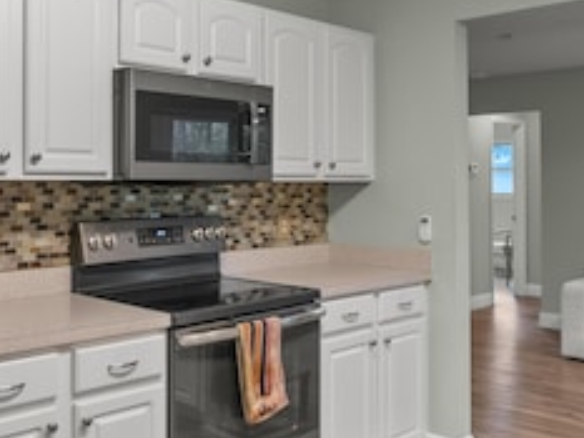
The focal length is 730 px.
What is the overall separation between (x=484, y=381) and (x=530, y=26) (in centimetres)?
245

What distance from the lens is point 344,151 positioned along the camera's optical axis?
370 cm

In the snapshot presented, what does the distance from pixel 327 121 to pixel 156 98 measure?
43.2 inches

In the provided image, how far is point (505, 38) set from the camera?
5.34 m

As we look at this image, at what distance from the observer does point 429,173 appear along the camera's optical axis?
3.68 m

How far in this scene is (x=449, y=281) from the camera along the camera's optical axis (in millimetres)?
3675

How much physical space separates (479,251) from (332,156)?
16.9ft

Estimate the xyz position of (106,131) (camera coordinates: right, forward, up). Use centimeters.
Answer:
(-69, 261, 32)

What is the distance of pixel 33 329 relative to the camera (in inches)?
84.0

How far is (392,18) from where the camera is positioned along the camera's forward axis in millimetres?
3815

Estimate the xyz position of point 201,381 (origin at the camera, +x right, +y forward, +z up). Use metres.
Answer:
(-0.33, 2.57, -0.56)

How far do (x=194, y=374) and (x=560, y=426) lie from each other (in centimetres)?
268

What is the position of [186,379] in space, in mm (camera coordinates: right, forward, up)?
(-370, 2518, -545)

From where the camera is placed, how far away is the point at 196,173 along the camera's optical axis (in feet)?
9.45

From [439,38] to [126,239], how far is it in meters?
1.84

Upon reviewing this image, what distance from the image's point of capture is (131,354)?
2.35 m

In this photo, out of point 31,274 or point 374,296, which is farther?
point 374,296

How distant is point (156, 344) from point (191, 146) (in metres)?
0.85

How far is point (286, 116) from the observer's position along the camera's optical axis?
336cm
